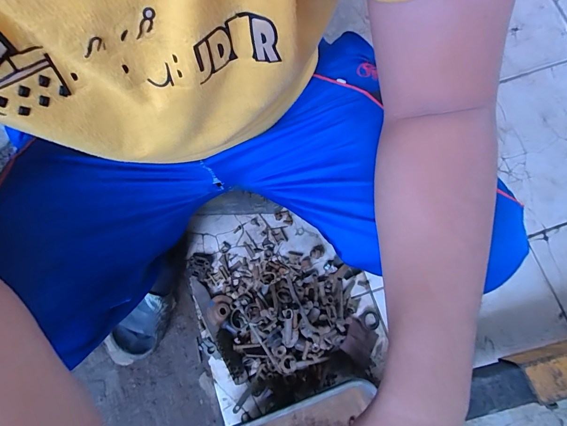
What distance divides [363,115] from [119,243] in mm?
316

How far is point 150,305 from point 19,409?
0.48 metres

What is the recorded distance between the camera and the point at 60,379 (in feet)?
0.84

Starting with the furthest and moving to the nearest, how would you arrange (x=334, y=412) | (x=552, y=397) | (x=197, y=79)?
(x=334, y=412) > (x=552, y=397) > (x=197, y=79)

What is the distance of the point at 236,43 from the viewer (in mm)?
231

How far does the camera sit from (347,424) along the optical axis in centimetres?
70.8

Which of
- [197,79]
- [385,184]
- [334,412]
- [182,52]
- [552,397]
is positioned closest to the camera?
[182,52]

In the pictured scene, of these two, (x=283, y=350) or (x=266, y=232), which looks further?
(x=266, y=232)

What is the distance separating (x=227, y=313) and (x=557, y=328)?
0.74m

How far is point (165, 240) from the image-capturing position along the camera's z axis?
0.45m

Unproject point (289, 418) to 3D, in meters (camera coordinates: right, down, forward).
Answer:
(0.014, 0.438, 0.720)

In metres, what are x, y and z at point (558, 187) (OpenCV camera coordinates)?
(0.680, -0.063, 0.832)

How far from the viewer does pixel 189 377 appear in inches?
29.11

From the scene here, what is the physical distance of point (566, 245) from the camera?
31.79 inches

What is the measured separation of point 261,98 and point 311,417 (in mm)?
694

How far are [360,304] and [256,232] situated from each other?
29.8 cm

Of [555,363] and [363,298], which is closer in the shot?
[555,363]

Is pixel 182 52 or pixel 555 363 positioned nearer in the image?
pixel 182 52

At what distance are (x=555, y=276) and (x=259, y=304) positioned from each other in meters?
0.69

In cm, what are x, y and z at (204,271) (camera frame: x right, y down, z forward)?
(-18.3, 13.4, 77.7)

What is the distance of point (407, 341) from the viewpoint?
0.23 metres

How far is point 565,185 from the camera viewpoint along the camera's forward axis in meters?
0.83

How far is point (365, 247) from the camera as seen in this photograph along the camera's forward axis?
0.38 meters
